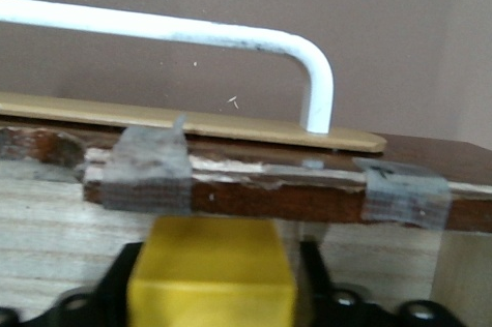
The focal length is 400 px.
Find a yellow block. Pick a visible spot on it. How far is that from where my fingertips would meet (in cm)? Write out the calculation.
Where the fingertips would meet: at (221, 259), depth ~ 16.4 cm
Yellow block: at (211, 288), depth ~ 11.7 cm
Forward = object depth - fingertip depth = 11.7 - 16.4 = -4.7 cm
Right of the fingertips ~ 0.0 cm
Down from the fingertips ~ -0.8 cm
Straight-line distance = sqrt(forward**2 + right**2 + down**2) = sqrt((-4.7)**2 + 0.0**2 + (-0.8)**2) = 4.8 cm
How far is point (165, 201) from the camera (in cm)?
9.1
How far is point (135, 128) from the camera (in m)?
0.104
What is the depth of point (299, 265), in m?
0.152
